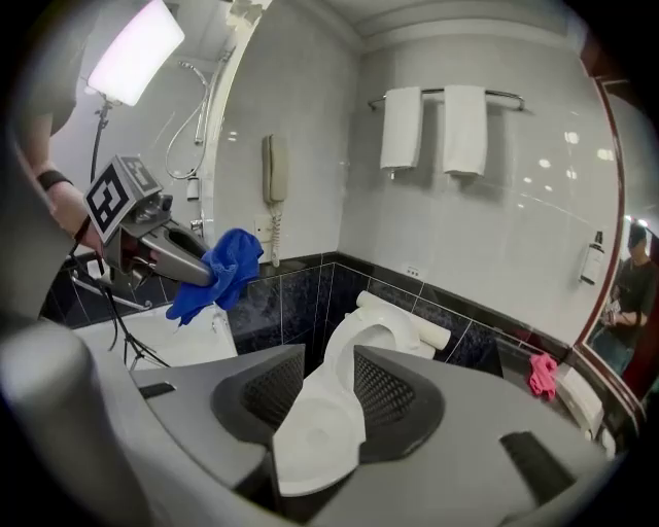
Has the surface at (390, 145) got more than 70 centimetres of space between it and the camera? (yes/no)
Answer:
No.
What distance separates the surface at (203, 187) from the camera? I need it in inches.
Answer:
20.7 inches.
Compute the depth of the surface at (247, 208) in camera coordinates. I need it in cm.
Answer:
44.0 centimetres.
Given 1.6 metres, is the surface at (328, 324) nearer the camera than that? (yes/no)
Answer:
Yes.
